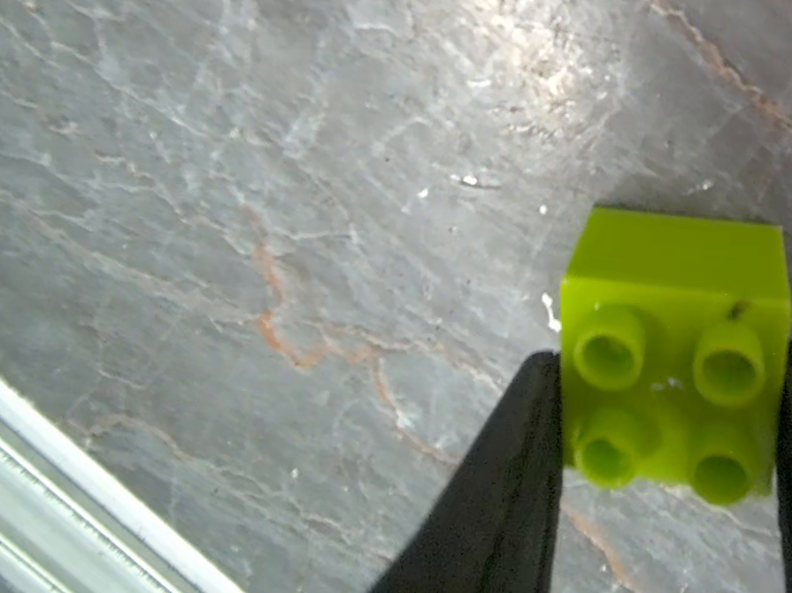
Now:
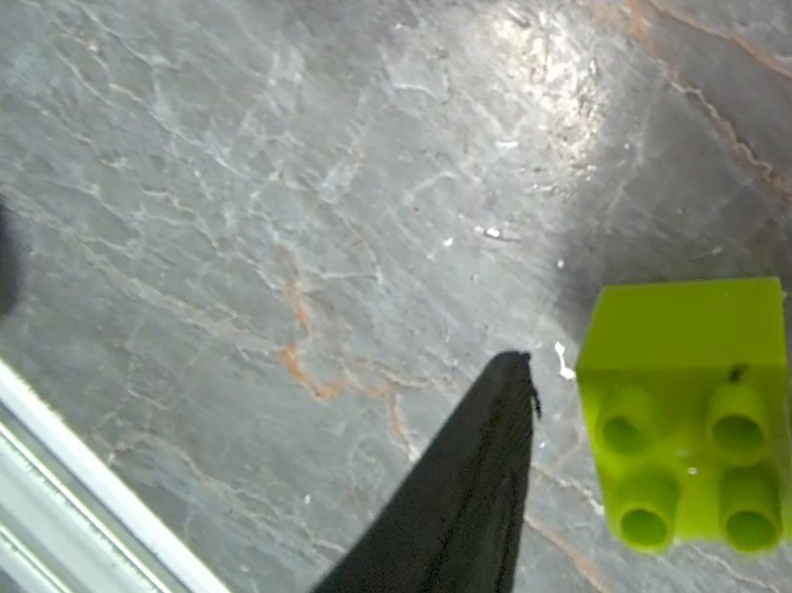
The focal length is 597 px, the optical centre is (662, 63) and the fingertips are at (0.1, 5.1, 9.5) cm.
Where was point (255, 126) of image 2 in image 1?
[210, 80]
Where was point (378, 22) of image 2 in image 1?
out of view
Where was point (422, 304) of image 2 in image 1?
[400, 261]
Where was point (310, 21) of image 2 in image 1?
out of view
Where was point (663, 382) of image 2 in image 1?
[652, 307]
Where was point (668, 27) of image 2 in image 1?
out of view
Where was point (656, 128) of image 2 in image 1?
[636, 56]
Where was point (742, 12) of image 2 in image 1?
out of view
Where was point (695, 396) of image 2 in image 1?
[686, 328]
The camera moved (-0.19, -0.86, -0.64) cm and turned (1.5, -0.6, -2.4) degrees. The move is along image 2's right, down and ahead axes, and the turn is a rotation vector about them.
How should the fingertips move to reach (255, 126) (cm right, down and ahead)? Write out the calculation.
Same point in image 1: (210, 80)
Lens distortion: small
With the camera's turn undone = (210, 80) rotated by (-1.5, 0.6, 2.4) degrees = (219, 77)
Shift in y = 77 - 126 = -49 px
Pixels from centre = 77 - 63 = 14 px
Depth = (focal length · move down - pixels from centre · move ahead) / shift = (597 · (-0.86) - 14 · (-0.64)) / (-49) = (-513.42 - (-8.96)) / (-49) = -504.46 / (-49) = 10.3 cm
Right of the camera = (x - centre x) · depth / focal length = (255 - 662) · 10.3 / 597 = -7.0 cm
Down from the camera = (y - centre y) · depth / focal length = (126 - 63) · 10.3 / 597 = 1.1 cm
Offset = (right, down, depth) - fingertips = (-7.0, 1.1, 10.3) - (0.1, 5.1, 9.5) = (-7.1, -4.0, 0.8) cm
Between the fingers? no
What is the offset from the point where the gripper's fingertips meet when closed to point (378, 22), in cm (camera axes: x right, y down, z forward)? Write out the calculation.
Same point in image 1: out of view, so can't triangulate
Estimated depth ≈ 9.9 cm
Right of the camera = (x - centre x) · depth / focal length = (378 - 662) · 9.9 / 597 = -4.7 cm
Down from the camera = (y - centre y) · depth / focal length = (22 - 63) · 9.9 / 597 = -0.7 cm
Offset = (right, down, depth) - fingertips = (-4.7, -0.7, 9.9) - (0.1, 5.1, 9.5) = (-4.8, -5.8, 0.4) cm
Between the fingers? no
